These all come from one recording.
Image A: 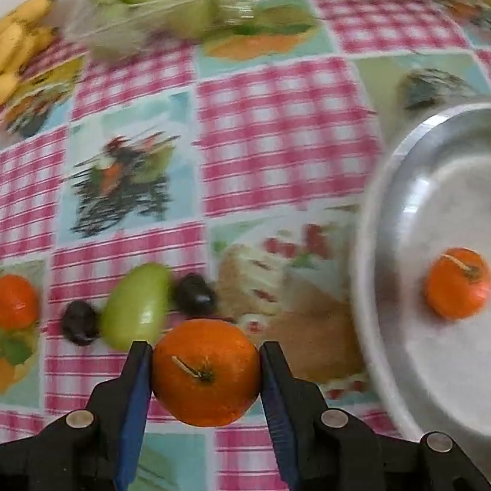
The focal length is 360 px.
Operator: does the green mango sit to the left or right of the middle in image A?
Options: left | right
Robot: left
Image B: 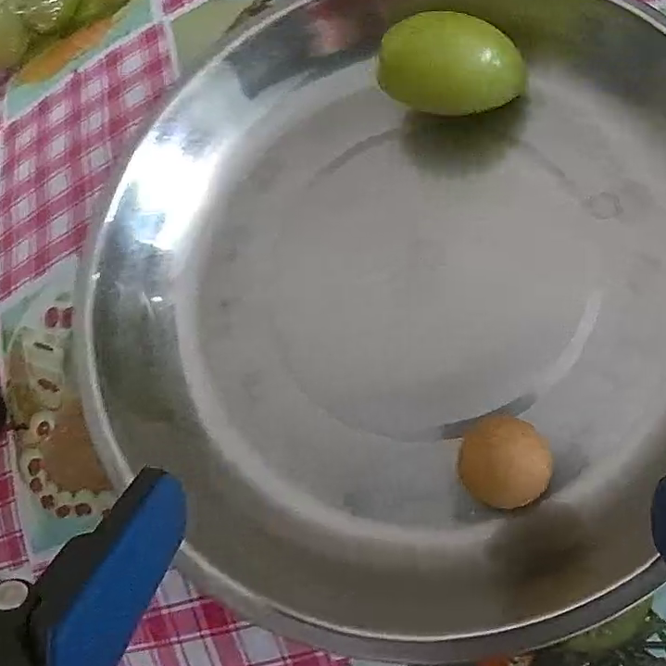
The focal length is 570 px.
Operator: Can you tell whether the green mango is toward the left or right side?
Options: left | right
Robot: right
